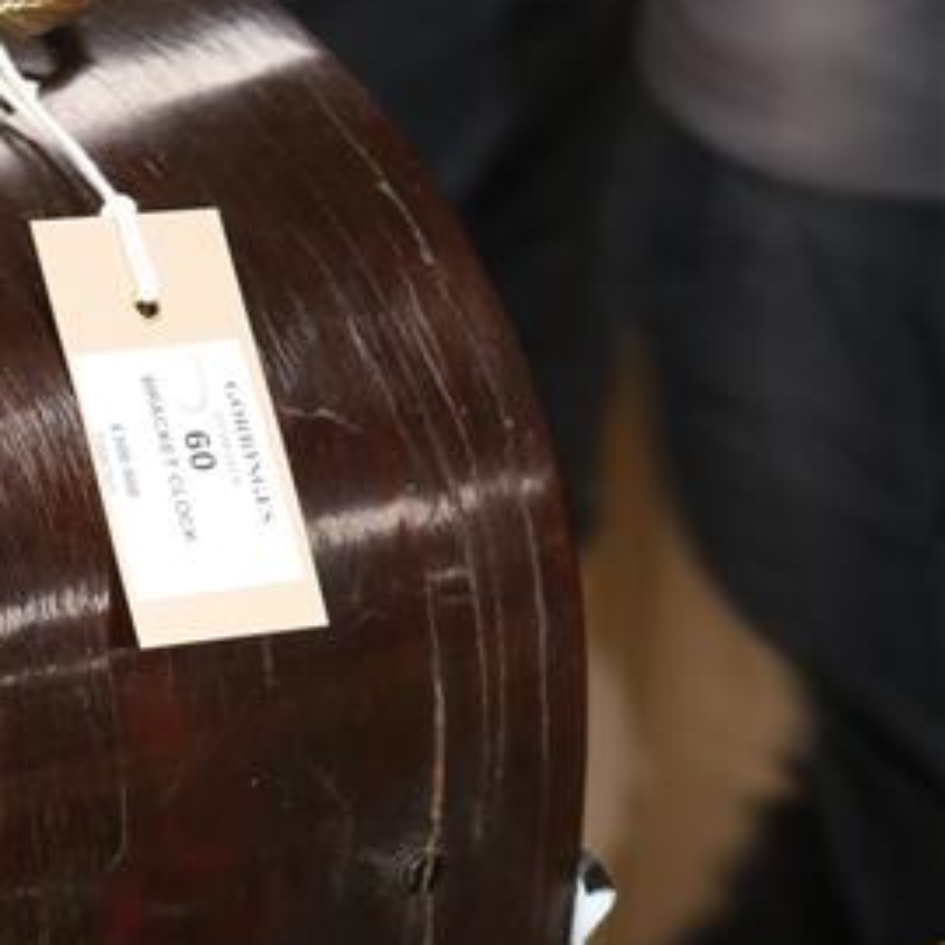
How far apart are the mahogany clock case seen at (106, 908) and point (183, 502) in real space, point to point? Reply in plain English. The Euclidean distance from the mahogany clock case seen at (106, 908) to point (183, 502) measures 6.9 centimetres.
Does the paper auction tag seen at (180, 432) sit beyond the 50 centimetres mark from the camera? yes
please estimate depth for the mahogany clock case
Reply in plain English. Relative to the camera, the mahogany clock case sits at a depth of 100.6 centimetres.
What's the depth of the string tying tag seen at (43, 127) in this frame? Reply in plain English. The range from the camera to the string tying tag seen at (43, 127) is 101.7 centimetres.
